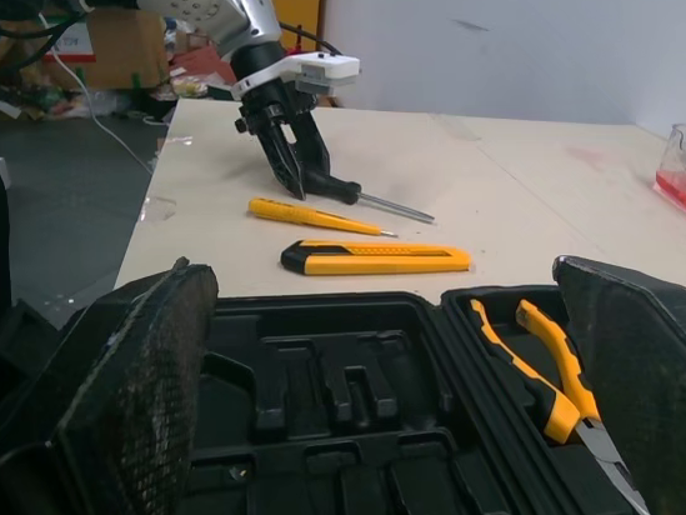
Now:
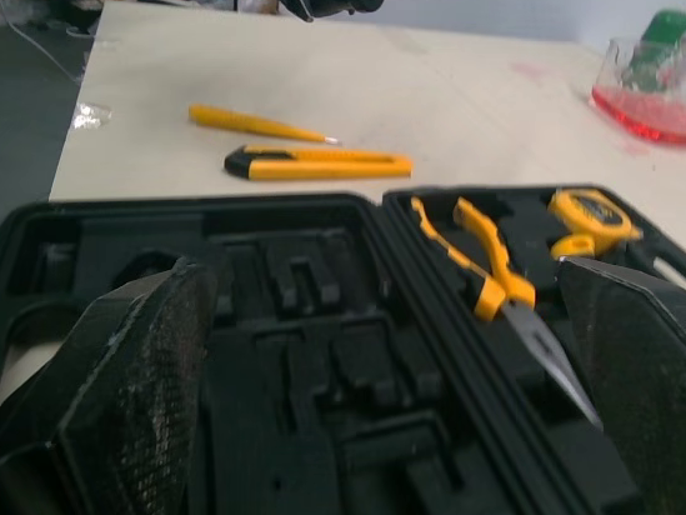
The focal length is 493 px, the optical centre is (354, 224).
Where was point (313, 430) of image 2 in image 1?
out of view
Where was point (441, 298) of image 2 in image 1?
[508, 416]
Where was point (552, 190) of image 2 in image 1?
hidden
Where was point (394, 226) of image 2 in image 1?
[453, 329]
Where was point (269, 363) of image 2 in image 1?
[321, 486]
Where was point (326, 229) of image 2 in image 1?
[383, 331]
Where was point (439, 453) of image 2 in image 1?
out of view
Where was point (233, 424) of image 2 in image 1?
out of view
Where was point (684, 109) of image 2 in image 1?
out of view
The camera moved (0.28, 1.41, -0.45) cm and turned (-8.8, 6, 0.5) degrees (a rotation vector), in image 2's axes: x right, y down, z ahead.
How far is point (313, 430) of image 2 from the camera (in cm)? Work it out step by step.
Match in image 1: out of view, so can't triangulate
Depth ≈ 17.8 cm
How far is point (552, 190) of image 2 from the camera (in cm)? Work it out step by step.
Match in image 1: hidden, so can't triangulate
Depth ≈ 34.4 cm
